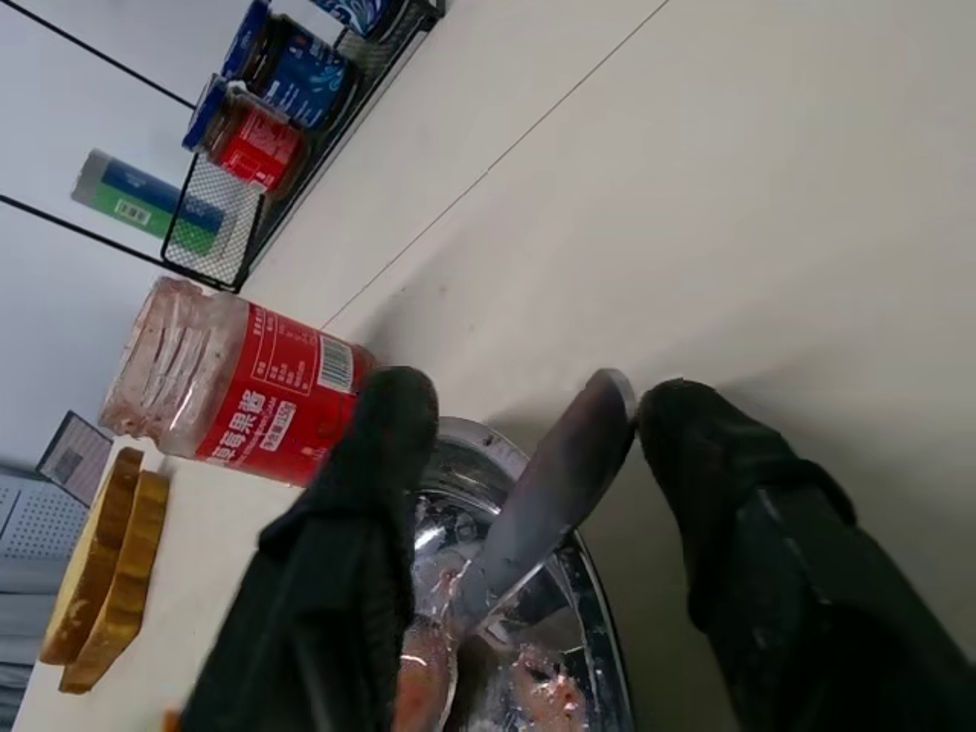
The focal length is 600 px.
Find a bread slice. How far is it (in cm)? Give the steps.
Location: (89, 572)
Edges: (56, 663), (134, 450)
Apparent size = sqrt((134 - 56)**2 + (663 - 450)**2) = 227 px
True size ~ 16.5 cm
Distance = focal length * true size / apparent size = 600 * 16.5 / 227 = 43.6 cm
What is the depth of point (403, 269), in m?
0.261
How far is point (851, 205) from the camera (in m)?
0.111
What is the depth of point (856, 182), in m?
0.112
